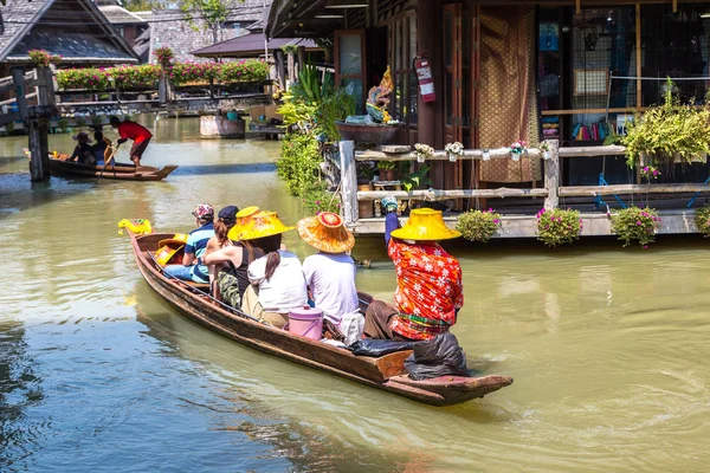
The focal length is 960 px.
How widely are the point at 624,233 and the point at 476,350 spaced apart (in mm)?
3954

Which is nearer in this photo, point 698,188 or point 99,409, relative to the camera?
point 99,409

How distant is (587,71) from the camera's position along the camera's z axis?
12.7 m

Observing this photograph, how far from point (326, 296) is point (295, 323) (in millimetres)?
354

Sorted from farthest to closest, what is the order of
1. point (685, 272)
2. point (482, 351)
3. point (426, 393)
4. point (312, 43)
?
point (312, 43) > point (685, 272) > point (482, 351) > point (426, 393)

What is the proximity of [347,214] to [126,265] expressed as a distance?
3.38 meters

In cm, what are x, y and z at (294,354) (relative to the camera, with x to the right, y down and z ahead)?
(-53, 103, 833)

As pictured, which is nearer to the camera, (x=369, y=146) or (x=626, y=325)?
(x=626, y=325)

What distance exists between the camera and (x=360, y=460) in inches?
255

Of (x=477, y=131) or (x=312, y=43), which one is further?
(x=312, y=43)

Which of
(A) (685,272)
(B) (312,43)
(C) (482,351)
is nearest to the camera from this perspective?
(C) (482,351)

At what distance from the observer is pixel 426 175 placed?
13586 millimetres

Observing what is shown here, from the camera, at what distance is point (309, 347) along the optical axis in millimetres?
8016

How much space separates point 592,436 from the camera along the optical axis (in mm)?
6672

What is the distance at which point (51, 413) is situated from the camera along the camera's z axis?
7.62 meters

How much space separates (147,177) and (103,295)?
11.4 meters

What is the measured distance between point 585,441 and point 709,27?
8.11m

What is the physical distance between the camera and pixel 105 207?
18766 millimetres

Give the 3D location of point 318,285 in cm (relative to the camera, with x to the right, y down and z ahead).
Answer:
(-31, 43, 830)

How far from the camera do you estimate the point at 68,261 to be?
44.4 feet

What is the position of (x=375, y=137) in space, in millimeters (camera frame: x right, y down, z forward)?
(273, -1302, 12602)

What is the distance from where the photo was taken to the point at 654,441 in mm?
6566

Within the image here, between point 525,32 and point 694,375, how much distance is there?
578 centimetres
